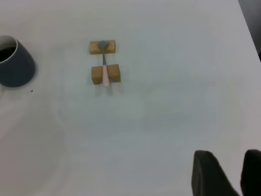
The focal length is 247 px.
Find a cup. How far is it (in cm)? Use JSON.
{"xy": [14, 65], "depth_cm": 54.0}
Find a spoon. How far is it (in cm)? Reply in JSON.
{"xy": [104, 69], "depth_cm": 55.3}
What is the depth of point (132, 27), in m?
0.659
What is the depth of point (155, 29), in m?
0.651
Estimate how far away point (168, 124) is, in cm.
51.6
